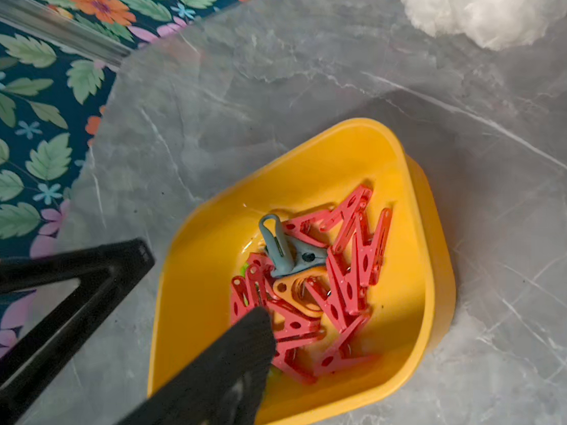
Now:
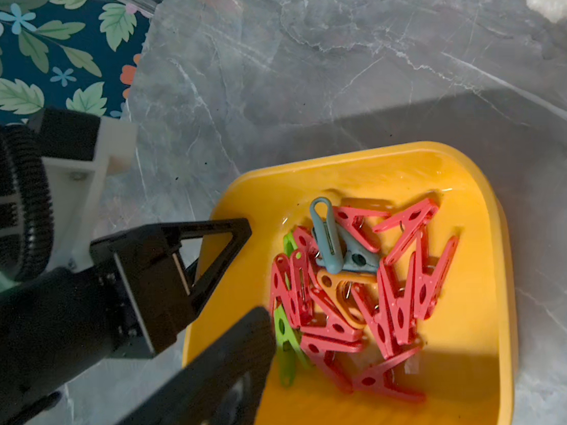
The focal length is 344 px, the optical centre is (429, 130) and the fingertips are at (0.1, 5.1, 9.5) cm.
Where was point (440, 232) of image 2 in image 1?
[376, 212]
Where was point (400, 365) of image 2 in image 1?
[353, 334]
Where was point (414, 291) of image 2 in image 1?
[358, 264]
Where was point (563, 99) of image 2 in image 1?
[451, 97]
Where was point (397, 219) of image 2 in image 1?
[338, 211]
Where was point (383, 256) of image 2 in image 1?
[330, 246]
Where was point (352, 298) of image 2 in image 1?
[306, 293]
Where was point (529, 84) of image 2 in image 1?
[427, 88]
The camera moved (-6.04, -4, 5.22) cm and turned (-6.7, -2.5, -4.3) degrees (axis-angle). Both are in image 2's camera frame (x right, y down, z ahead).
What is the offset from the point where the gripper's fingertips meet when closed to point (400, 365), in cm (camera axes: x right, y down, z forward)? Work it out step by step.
Same point in image 1: (353, 334)
Lens distortion: small
With the camera's turn undone = (353, 334) rotated by (6.7, 2.5, 4.3) degrees = (360, 276)
Parallax in y = 276 - 365 = -89 px
Pixels from centre = 276 - 130 = 146 px
Depth = (focal length * move down - pixels from centre * move ahead) / parallax = (344 * (-4) - 146 * 5.22) / (-89) = (-1376 - 762.12) / (-89) = -2138.12 / (-89) = 24.0 cm
Right of the camera ≈ -2.1 cm
Down from the camera ≈ 15.4 cm
From the fingertips = (right, down, depth) - fingertips = (-2.1, 15.4, 24.0) - (0.1, 5.1, 9.5) = (-2.2, 10.3, 14.5) cm
Is that point where the fingertips would close? no
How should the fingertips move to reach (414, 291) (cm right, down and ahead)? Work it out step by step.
Same point in image 1: (358, 264)
Lens distortion: small
With the camera's turn undone = (358, 264) rotated by (6.7, 2.5, 4.3) degrees = (368, 214)
Parallax in y = 214 - 291 = -77 px
Pixels from centre = 214 - 130 = 84 px
Depth = (focal length * move down - pixels from centre * move ahead) / parallax = (344 * (-4) - 84 * 5.22) / (-77) = (-1376 - 438.48) / (-77) = -1814.48 / (-77) = 23.6 cm
Right of the camera ≈ -1.1 cm
Down from the camera ≈ 10.4 cm
From the fingertips = (right, down, depth) - fingertips = (-1.1, 10.4, 23.6) - (0.1, 5.1, 9.5) = (-1.2, 5.3, 14.1) cm
Is that point where the fingertips would close? no
